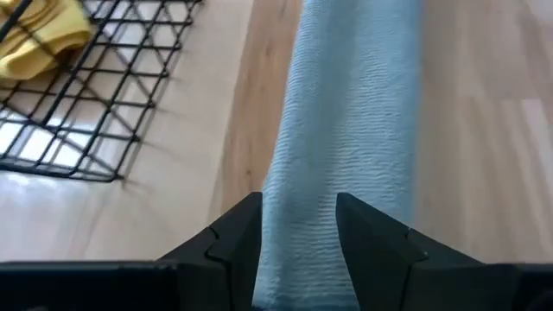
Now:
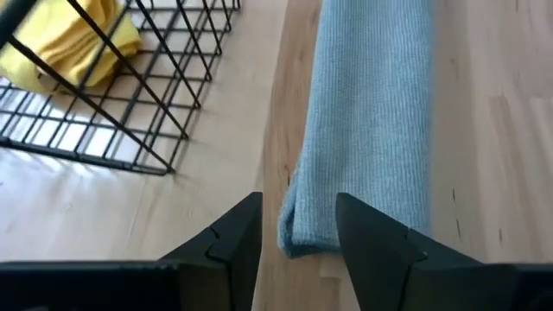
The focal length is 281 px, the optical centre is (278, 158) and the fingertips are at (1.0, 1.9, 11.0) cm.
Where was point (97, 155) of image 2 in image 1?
[33, 157]
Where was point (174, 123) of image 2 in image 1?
[124, 123]
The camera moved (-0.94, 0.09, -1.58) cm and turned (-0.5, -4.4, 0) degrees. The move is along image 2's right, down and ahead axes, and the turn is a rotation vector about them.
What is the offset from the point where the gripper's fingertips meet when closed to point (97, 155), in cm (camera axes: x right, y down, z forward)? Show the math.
Match in image 1: (33, 157)
Lens distortion: small
Without the rotation = (33, 157) rotated by (0.5, 4.4, 0) degrees = (69, 155)
Shift in x = 69 − 97 = -28 px
Pixels from centre = 69 − 278 = -209 px
Depth = (focal length × move right − pixels from centre × move ahead) / shift = (281 × (-0.94) − (-209) × (-1.58)) / (-28) = (-264.14 − 330.22) / (-28) = -594.36 / (-28) = 21.2 cm
Right of the camera ≈ -13.9 cm
Down from the camera ≈ -0.2 cm
From the fingertips = (right, down, depth) − fingertips = (-13.9, -0.2, 21.2) − (1.0, 1.9, 11.0) = (-14.9, -2.1, 10.2) cm
Between the fingers? no
